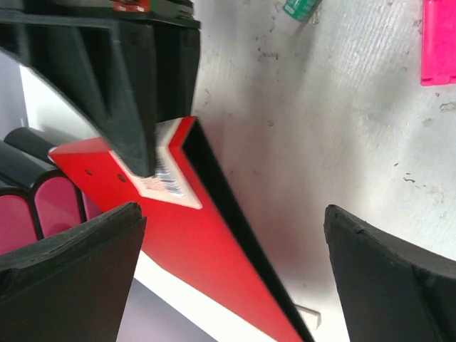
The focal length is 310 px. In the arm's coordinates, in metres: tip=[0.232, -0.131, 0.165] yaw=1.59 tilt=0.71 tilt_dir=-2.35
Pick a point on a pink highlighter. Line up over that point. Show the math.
Pink highlighter: pixel (440, 45)
Where the gripper would land: (330, 135)
Gap right in the picture ≈ 0.069 m
Gap up in the picture ≈ 0.075 m
Picture right, in the arm's axes = (cos(yaw), sin(yaw)) = (cos(1.59), sin(1.59)) = (-0.019, 1.000)
Picture up, in the arm's axes = (-sin(yaw), cos(yaw)) = (-1.000, -0.019)
Move = gap right × picture right + gap up × picture up = 0.069 × (-0.019, 1.000) + 0.075 × (-1.000, -0.019) = (-0.076, 0.068) m
New position = tip + move = (0.232, -0.131) + (-0.076, 0.068) = (0.156, -0.063) m
Distance to move = √((-0.076)² + 0.068²) = 0.102 m
Already lined up (within 0.02 m)? 0.102 ≥ 0.02, so no
